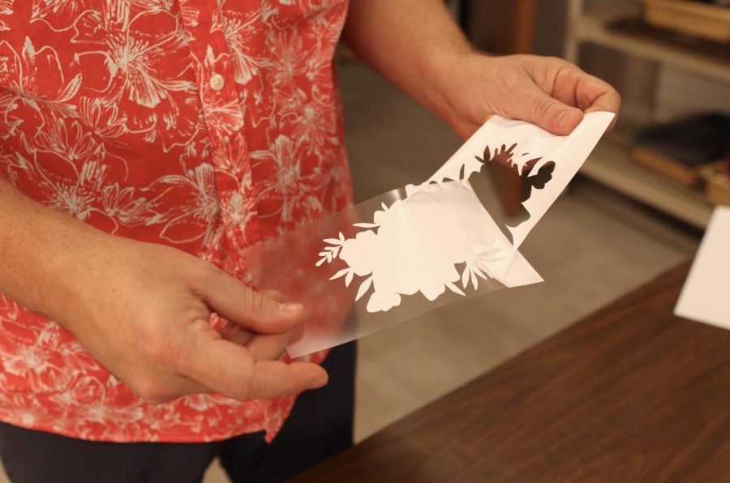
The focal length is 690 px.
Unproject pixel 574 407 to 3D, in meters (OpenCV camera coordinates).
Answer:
(0.24, 0.19, 0.79)

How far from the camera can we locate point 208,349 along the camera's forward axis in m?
0.50

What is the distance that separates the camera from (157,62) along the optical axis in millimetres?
656

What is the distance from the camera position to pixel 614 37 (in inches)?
87.7

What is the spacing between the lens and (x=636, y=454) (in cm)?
73

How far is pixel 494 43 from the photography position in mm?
2729

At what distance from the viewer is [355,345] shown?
0.98 meters

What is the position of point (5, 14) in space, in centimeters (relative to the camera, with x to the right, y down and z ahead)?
(-30, -19, 58)

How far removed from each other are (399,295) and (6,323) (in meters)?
0.41

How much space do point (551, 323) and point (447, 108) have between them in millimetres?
1341

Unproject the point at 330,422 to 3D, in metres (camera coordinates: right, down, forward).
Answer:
(-0.05, 0.25, 0.95)

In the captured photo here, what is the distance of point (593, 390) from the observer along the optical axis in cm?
81

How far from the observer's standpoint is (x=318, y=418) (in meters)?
0.93

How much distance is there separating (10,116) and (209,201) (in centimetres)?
20

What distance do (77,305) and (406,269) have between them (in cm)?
31

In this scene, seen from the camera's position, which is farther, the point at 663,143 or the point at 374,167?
the point at 374,167

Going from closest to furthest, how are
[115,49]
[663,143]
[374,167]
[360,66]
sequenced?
1. [115,49]
2. [663,143]
3. [374,167]
4. [360,66]

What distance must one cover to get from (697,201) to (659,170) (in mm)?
193

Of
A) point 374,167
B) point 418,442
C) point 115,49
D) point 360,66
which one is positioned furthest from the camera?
point 360,66

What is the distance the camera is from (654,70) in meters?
2.55

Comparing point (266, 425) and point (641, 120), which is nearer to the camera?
point (266, 425)

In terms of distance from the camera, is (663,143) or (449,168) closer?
(449,168)

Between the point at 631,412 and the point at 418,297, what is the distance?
0.31 m
